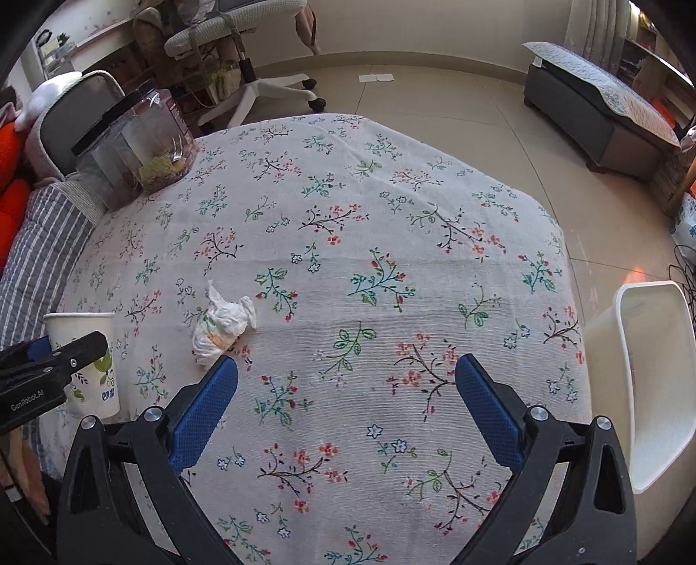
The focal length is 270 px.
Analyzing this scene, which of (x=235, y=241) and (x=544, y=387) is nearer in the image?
(x=544, y=387)

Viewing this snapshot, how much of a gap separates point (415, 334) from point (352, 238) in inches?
3.71

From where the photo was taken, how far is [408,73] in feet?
3.46

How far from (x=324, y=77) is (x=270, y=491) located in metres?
1.58

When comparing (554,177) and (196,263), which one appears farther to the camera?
(554,177)

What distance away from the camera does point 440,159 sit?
0.29 metres

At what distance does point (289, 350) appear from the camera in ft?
0.59

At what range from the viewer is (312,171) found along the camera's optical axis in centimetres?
27.1

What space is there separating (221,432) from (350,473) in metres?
0.10

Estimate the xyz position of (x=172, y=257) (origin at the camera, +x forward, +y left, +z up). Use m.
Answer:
(0.242, 0.187, 0.029)

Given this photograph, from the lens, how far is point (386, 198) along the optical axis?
0.792 feet

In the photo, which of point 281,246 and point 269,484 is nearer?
point 269,484

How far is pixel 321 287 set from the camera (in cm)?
19.9

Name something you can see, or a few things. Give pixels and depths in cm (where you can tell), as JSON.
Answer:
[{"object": "cup", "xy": [82, 330]}, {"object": "tissue", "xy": [222, 324], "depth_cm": 17.1}, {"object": "office chair", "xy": [244, 17]}, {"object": "white trash bin", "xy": [653, 370]}]

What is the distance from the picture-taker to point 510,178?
611mm

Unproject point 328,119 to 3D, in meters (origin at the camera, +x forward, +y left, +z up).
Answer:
(0.331, 0.028, 0.234)

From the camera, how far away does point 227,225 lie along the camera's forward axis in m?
0.25

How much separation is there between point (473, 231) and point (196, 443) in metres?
0.23
